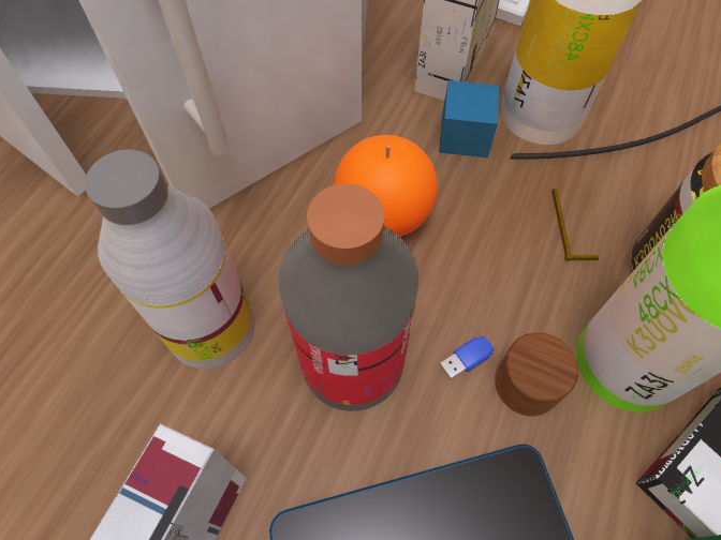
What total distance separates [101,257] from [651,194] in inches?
14.90

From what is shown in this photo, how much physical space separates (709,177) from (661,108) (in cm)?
19.1

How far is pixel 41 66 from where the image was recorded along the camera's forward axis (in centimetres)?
48.8

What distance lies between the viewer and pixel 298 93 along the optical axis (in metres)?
0.397

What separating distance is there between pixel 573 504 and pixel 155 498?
0.228 metres

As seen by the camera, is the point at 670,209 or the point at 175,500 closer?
the point at 175,500

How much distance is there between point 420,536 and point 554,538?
0.241 ft

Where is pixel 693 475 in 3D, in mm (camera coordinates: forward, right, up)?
(314, 181, -112)

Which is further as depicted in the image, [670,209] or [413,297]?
[670,209]

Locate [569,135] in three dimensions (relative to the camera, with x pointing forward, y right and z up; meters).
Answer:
(0.454, 0.163, 0.105)

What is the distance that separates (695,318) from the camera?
0.255m

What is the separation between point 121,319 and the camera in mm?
390

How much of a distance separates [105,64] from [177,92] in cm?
20.1

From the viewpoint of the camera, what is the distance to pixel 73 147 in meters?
0.458

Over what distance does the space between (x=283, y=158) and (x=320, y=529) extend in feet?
0.843

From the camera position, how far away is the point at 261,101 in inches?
14.96

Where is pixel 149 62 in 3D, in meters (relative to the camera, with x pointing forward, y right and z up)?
(0.308, -0.110, 0.108)

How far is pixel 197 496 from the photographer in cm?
27.1

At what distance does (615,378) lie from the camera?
33.6 cm

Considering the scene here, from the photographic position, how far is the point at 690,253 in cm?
24.4
